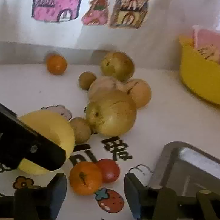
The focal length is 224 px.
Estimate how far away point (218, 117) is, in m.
0.406
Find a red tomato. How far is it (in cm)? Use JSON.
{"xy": [109, 170], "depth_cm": 20.4}
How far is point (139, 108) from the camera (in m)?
0.342
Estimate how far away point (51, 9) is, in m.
0.298
